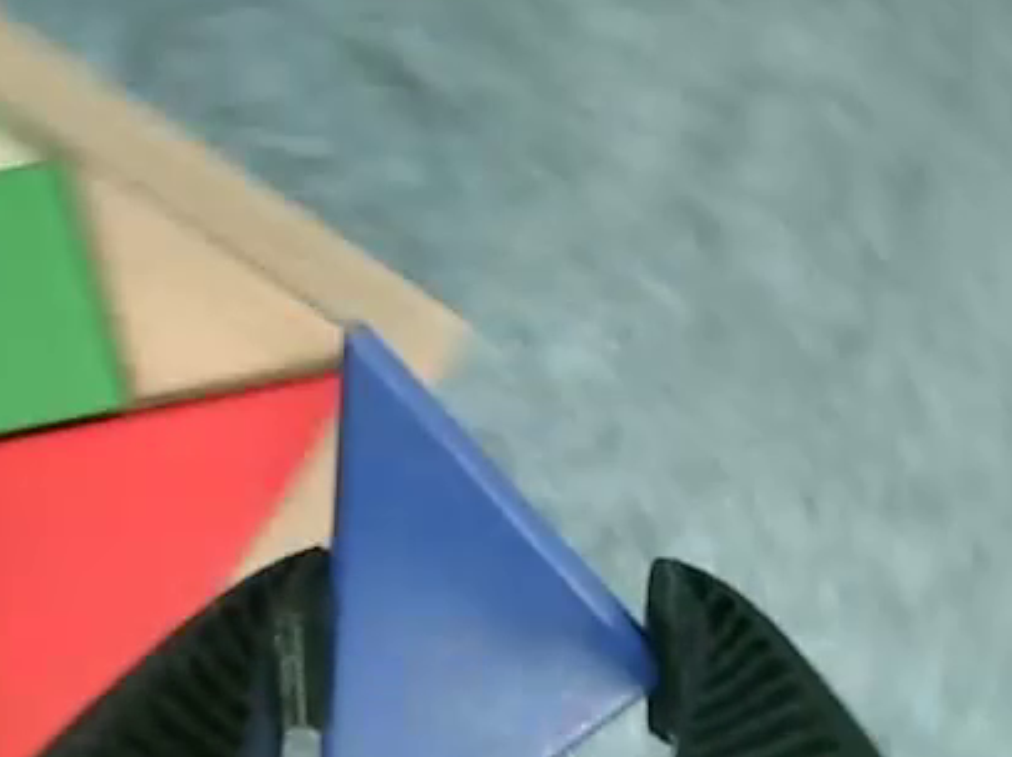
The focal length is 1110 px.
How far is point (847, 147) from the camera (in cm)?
17.6
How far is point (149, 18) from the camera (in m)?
0.16
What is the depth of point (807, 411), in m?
0.18
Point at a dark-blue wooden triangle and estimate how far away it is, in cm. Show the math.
Pixel: (421, 555)
Endpoints: (332, 625), (643, 641)
Size in the image = √((643 − 332)² + (641 − 625)²) = 311 px
Real size ≈ 3.3 cm
Distance from the camera = focal length × real size / size in the image = 1110 × 3.3 / 311 = 11.8 cm
